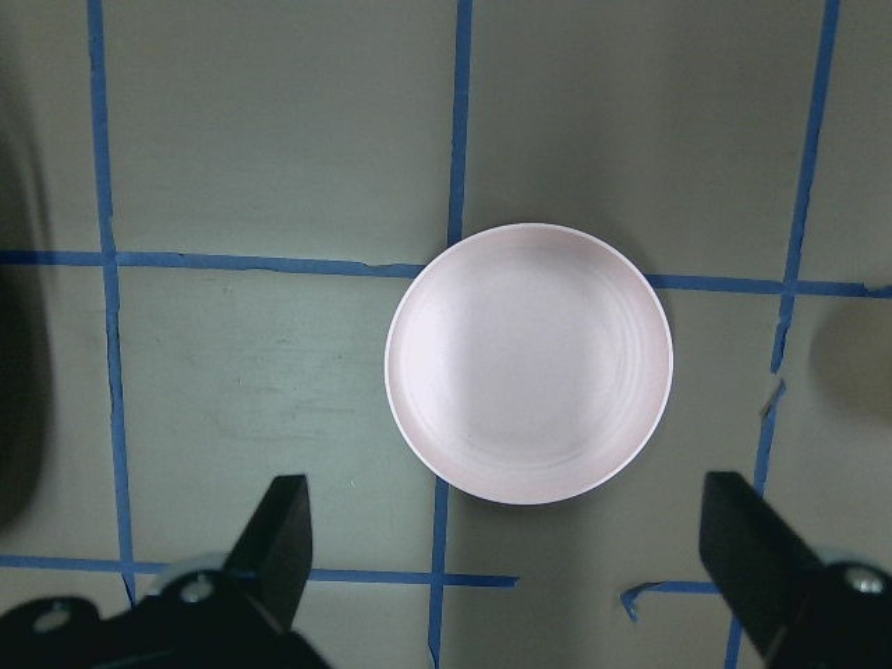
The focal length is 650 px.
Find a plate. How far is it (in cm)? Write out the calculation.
Pixel: (527, 356)
Opposite edges: (385, 363), (672, 363)
Span in pixels = 672 - 385 = 287 px
Actual span ~ 19.6 cm
Depth = focal length * actual span / span in pixels = 650 * 19.6 / 287 = 44.4 cm
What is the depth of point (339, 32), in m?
0.423
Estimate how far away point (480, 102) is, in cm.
43.3
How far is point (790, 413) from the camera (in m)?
0.482
